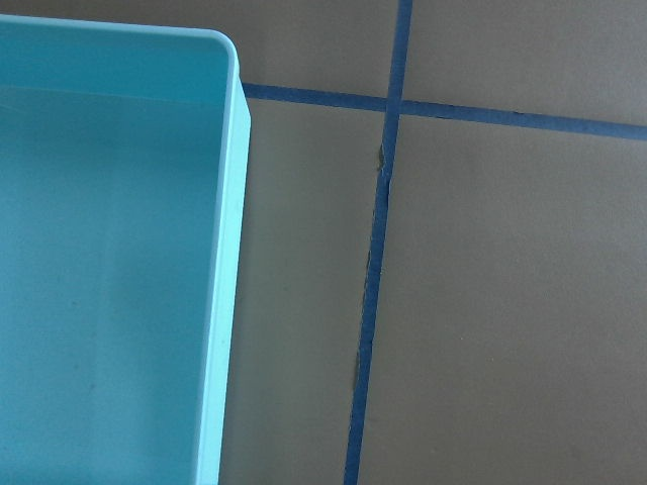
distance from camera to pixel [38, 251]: 13.3 inches
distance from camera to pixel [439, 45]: 13.3 inches
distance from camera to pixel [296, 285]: 13.3 inches
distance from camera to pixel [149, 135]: 13.2 inches
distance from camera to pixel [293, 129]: 13.3 inches
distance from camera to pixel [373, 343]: 13.4 inches
